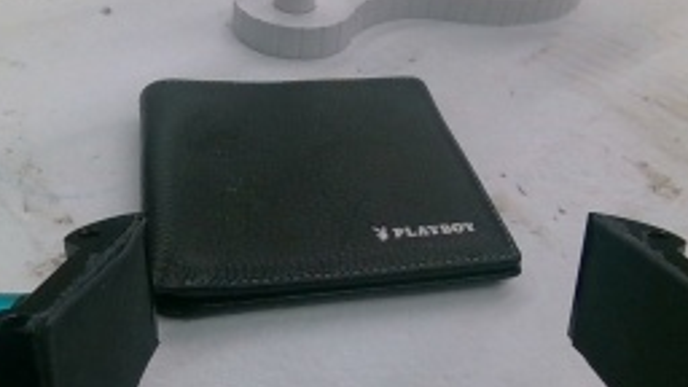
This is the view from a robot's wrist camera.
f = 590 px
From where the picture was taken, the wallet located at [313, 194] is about 19.0 cm away.
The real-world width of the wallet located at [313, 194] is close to 11.2 cm.
